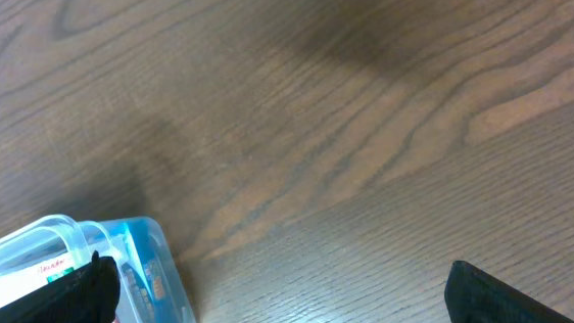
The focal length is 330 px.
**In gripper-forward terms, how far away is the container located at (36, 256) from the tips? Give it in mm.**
102 mm

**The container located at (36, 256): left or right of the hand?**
left

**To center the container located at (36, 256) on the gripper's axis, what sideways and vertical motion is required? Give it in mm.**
left by 166 mm and down by 77 mm

